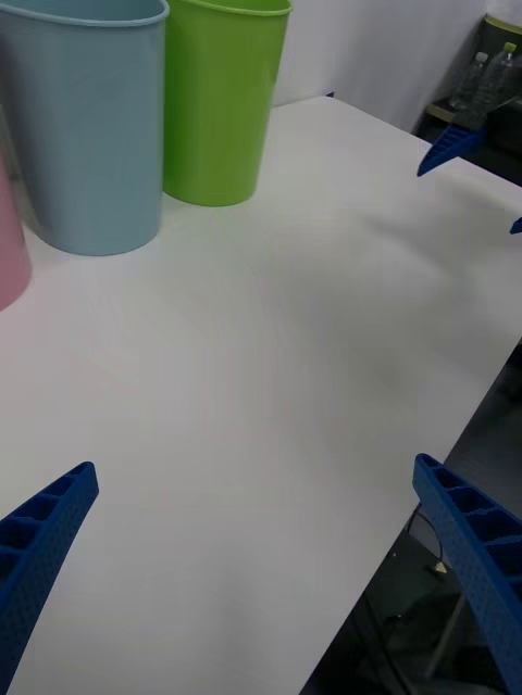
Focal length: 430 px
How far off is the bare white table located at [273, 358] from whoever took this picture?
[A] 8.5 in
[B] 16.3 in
B
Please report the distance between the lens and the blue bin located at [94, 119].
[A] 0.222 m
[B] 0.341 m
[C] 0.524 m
B
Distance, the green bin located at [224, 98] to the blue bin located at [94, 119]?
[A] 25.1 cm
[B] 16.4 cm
B
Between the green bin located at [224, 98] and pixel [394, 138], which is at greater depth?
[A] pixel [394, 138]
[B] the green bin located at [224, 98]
A
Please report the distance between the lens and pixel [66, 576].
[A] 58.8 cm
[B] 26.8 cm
B
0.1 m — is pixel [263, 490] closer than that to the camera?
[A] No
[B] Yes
A
